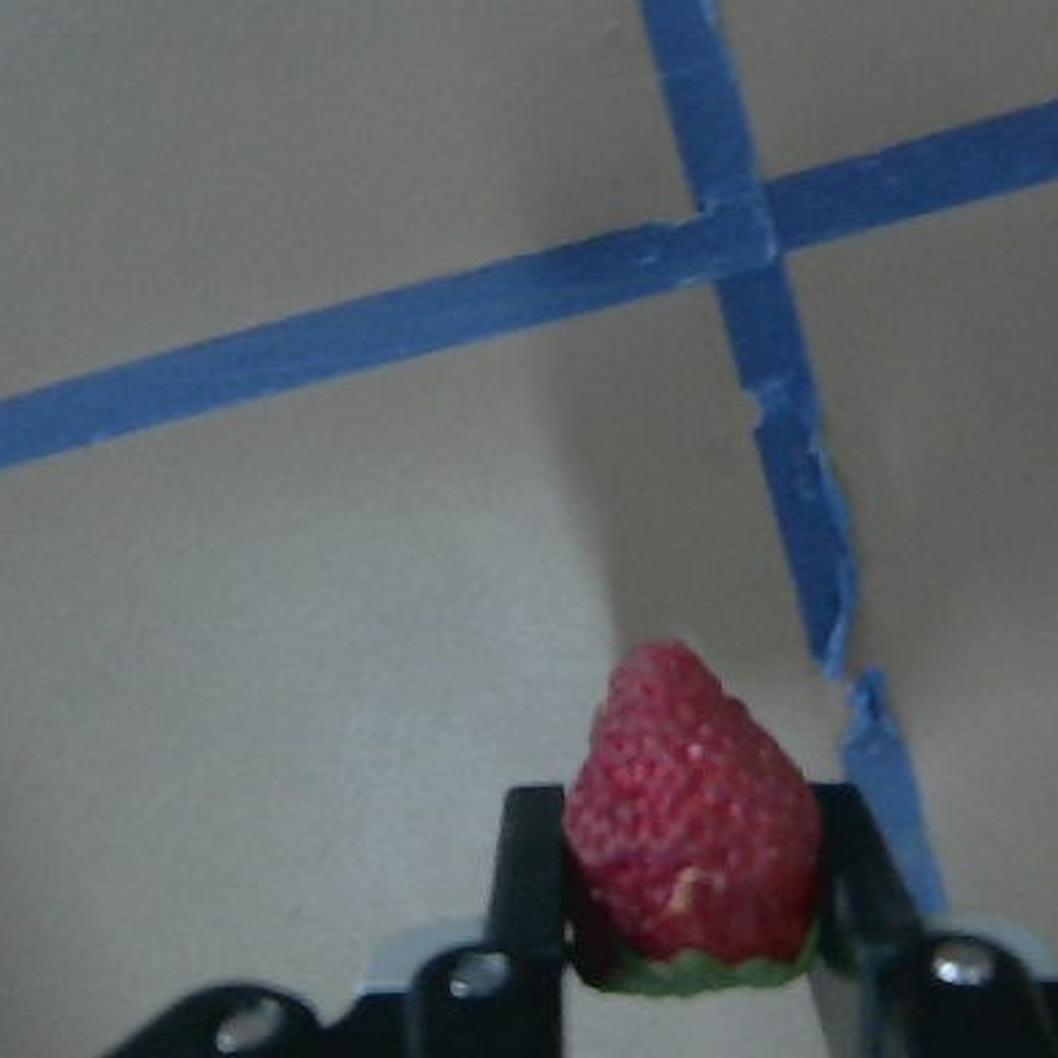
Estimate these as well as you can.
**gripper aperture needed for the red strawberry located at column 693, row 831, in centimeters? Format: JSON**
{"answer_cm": 2.9}

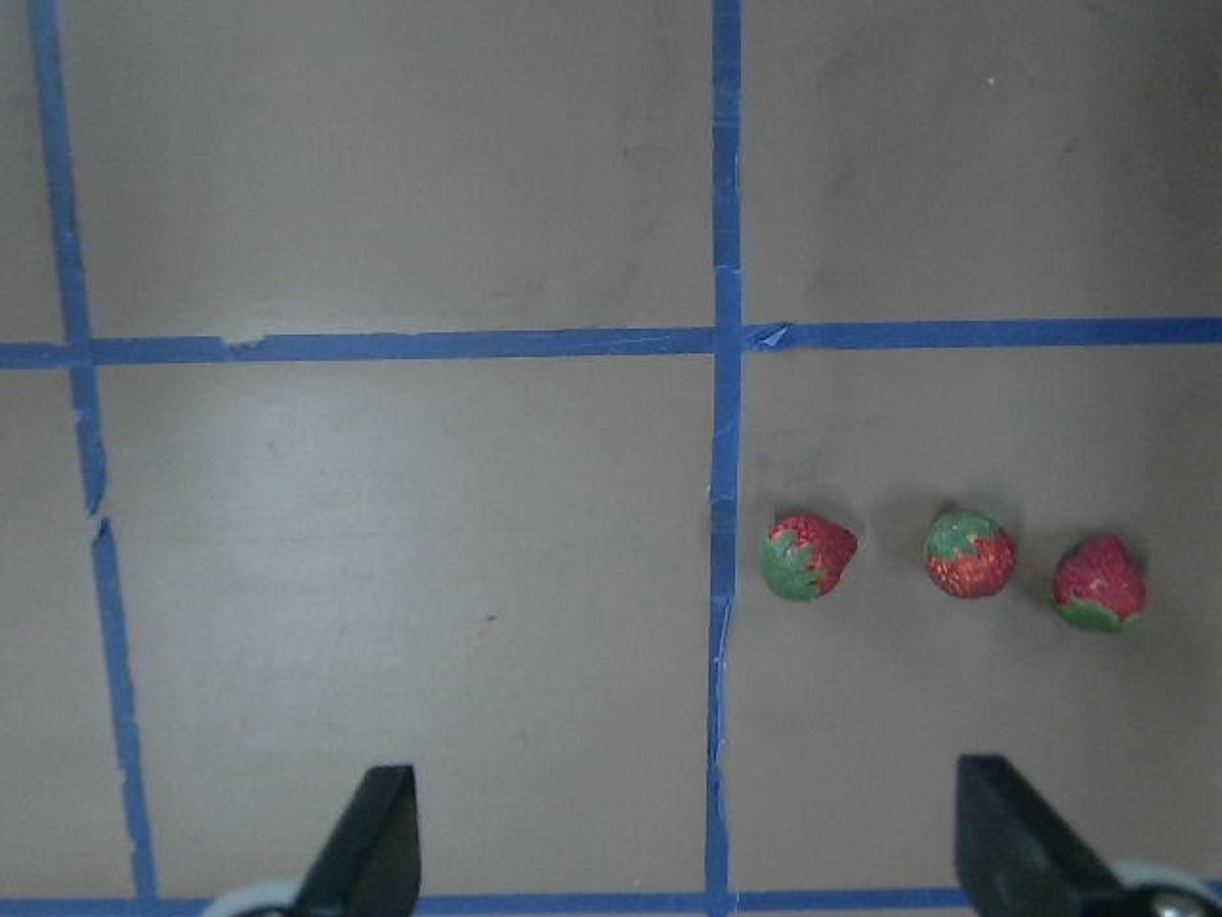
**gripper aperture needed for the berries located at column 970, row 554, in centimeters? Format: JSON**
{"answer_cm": 3.2}

